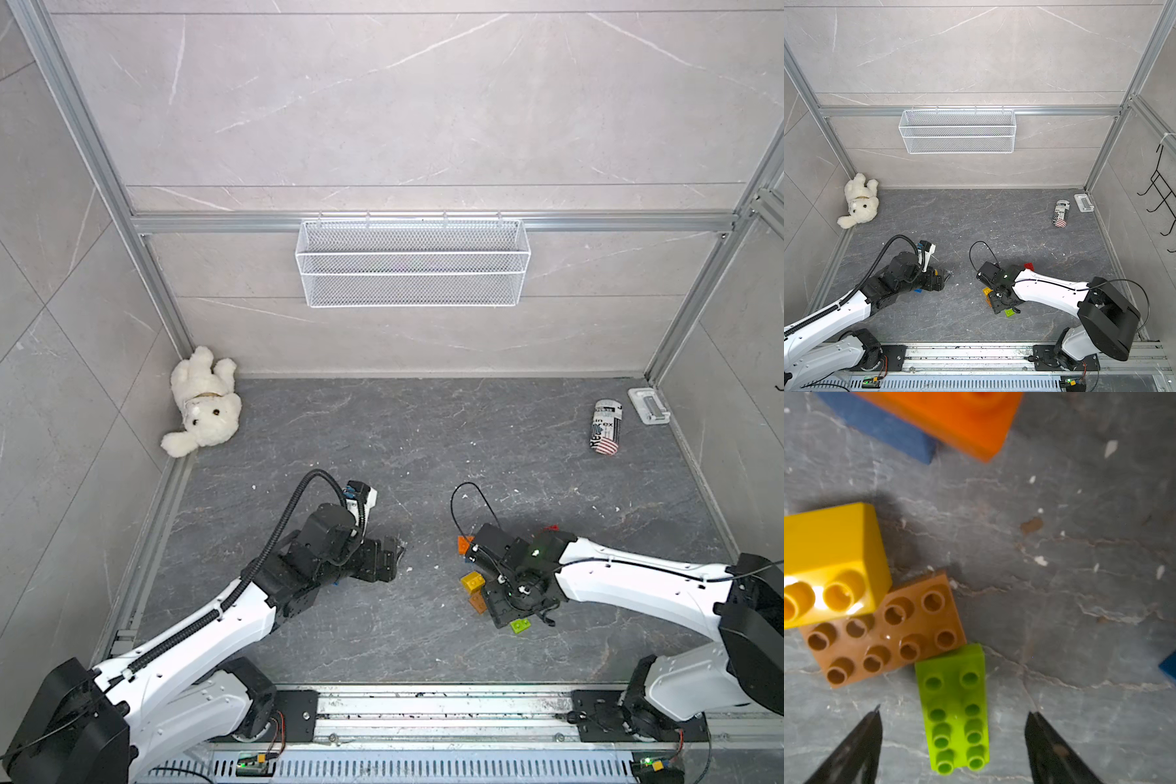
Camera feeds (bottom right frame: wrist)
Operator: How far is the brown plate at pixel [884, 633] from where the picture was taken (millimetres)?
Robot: approximately 92 mm
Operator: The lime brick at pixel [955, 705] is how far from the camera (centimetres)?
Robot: approximately 10.5 cm
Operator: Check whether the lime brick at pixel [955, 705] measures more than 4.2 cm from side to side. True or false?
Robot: false
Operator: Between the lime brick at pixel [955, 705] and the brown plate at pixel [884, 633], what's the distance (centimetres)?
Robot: approximately 4.6 cm
